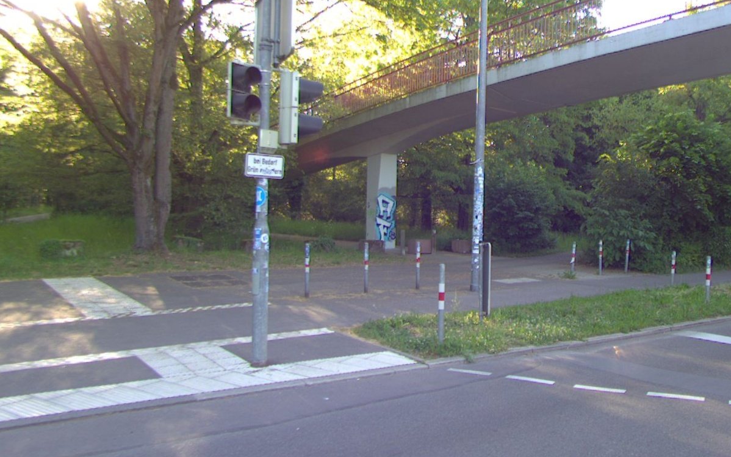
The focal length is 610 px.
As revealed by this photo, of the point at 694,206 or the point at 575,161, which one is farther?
the point at 575,161

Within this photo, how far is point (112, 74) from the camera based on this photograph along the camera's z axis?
1615 cm

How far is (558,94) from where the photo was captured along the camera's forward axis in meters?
17.5

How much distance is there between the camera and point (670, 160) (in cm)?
1805

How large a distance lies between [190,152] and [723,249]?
17.7 m

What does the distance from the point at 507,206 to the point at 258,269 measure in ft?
36.6

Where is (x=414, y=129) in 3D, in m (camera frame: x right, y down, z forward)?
(1.83, -3.52, 22.25)

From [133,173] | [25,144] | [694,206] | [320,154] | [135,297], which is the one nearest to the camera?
[135,297]

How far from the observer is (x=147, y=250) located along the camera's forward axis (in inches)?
661

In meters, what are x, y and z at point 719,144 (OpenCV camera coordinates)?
(12.18, -2.80, 19.66)

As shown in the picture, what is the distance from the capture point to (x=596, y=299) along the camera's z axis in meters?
10.9

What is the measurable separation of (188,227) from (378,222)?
721 centimetres

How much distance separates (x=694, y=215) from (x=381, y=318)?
1392 cm

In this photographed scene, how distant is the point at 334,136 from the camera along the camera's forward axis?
2502 centimetres

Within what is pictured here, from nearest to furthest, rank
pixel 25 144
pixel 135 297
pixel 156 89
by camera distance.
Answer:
pixel 135 297 → pixel 156 89 → pixel 25 144

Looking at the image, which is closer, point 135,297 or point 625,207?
point 135,297

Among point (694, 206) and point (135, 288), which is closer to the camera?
point (135, 288)

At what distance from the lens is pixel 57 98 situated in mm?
17939

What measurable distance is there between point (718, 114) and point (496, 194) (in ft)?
30.9

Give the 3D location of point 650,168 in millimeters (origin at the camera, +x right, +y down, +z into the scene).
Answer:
(8739, -1761, 17759)

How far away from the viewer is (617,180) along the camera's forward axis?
59.2 feet

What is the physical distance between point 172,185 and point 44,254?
5.22 m

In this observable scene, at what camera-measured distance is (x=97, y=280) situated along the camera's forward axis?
41.1ft
